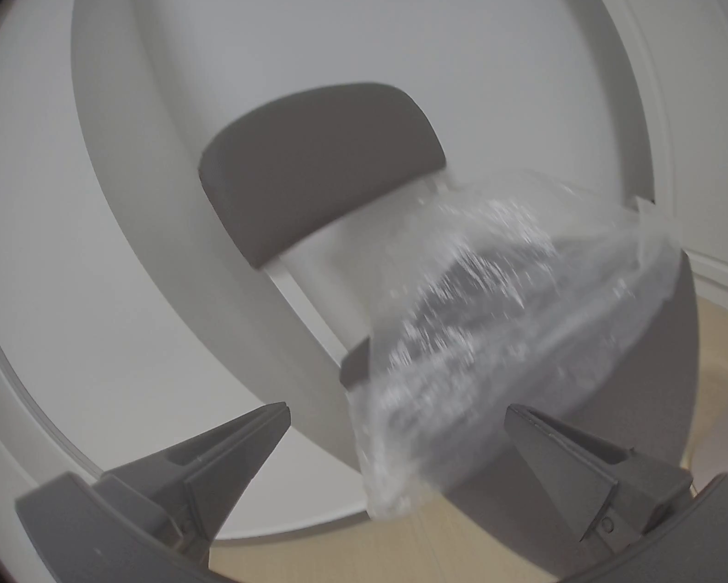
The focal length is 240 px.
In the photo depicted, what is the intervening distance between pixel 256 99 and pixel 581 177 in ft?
3.02

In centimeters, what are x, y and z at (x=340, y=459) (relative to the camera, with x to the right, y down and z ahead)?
(-4.5, 27.5, 34.2)

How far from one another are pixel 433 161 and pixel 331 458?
52.8 centimetres

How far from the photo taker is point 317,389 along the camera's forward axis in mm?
429

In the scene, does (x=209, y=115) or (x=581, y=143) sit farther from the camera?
(x=581, y=143)

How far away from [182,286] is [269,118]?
0.779 ft

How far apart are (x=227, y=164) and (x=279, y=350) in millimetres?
286

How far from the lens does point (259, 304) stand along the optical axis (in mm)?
408

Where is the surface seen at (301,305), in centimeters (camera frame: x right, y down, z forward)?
(-8.8, 1.9, 33.0)

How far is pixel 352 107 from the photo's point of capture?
1.009 feet

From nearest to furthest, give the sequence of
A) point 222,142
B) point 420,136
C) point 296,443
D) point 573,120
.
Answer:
point 222,142 → point 296,443 → point 420,136 → point 573,120

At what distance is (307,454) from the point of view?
1.048ft

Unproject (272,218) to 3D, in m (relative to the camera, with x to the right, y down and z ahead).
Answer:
(-0.113, -0.087, 0.277)

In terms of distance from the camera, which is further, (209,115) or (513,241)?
(209,115)

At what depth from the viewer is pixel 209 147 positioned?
246 millimetres

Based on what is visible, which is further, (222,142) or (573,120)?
(573,120)

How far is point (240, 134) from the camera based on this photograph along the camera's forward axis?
0.25 m

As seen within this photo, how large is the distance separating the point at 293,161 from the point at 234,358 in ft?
0.84

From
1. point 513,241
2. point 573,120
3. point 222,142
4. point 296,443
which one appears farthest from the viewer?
point 573,120

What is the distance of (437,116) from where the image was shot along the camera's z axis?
1.408 ft

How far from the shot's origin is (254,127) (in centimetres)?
25.7

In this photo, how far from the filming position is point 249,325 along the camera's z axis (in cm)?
34.4

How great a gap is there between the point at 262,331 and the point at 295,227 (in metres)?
0.18
